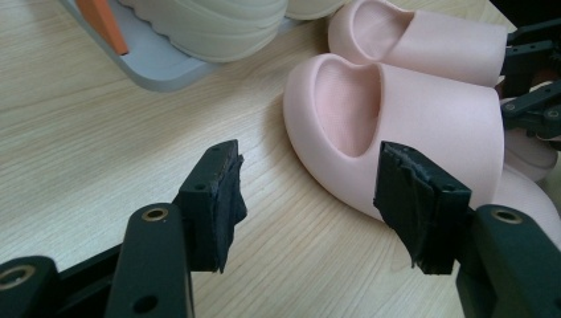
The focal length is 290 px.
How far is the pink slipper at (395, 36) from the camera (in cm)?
22.4
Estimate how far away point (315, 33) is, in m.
0.275
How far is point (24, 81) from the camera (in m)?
0.166
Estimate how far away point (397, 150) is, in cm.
9.5
